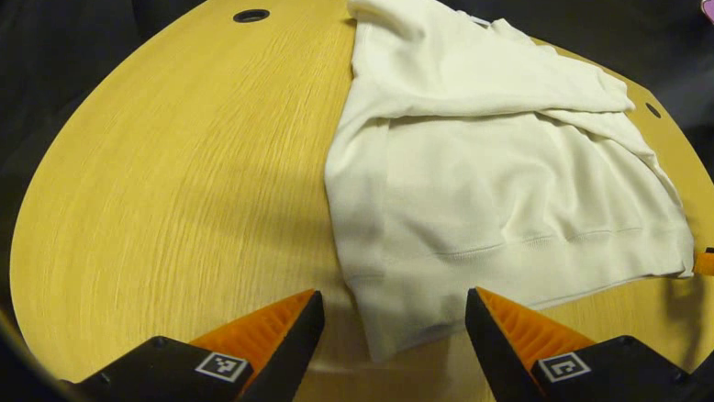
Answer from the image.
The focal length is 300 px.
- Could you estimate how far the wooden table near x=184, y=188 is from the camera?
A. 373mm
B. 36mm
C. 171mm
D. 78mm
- C. 171mm
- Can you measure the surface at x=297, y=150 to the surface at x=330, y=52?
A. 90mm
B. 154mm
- B. 154mm
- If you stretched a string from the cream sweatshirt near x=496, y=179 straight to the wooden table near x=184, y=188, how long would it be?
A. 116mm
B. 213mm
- B. 213mm
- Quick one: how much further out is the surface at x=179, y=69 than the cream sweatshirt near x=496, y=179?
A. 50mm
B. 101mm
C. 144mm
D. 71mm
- A. 50mm
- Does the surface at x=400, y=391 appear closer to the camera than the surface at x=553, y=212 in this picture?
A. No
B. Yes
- B. Yes
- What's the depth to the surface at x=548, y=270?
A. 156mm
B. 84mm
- A. 156mm
